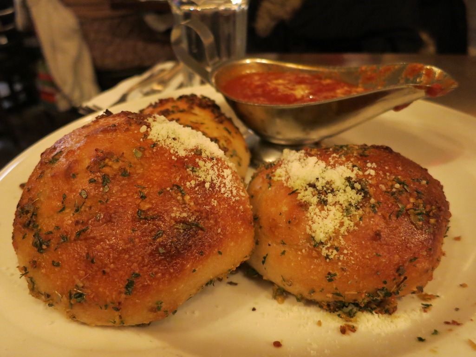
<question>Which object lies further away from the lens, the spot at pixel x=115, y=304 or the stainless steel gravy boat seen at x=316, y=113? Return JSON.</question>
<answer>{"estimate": "stainless steel gravy boat seen at x=316, y=113"}</answer>
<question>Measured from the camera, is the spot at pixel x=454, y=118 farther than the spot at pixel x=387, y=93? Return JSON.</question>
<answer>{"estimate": true}</answer>
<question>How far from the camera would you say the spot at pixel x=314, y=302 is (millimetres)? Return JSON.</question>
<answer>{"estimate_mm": 202}</answer>
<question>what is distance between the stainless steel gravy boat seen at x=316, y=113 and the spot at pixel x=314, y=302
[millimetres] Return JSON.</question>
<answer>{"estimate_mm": 102}</answer>
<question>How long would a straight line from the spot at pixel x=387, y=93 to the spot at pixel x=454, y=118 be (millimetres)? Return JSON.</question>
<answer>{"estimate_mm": 63}</answer>
